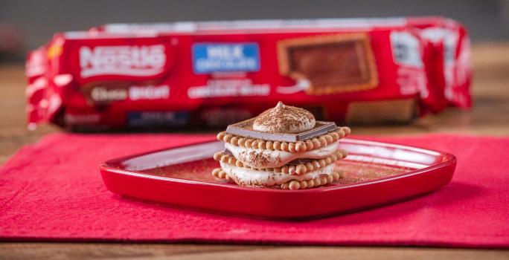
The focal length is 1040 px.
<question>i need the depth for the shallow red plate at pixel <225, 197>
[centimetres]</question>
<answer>approx. 47.9 centimetres</answer>
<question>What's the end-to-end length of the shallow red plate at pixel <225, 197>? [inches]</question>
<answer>approx. 6.5 inches</answer>
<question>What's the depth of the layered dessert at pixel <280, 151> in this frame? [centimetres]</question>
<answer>approx. 50.1 centimetres</answer>
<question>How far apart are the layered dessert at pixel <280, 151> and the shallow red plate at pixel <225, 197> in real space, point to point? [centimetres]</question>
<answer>approx. 4.0 centimetres</answer>
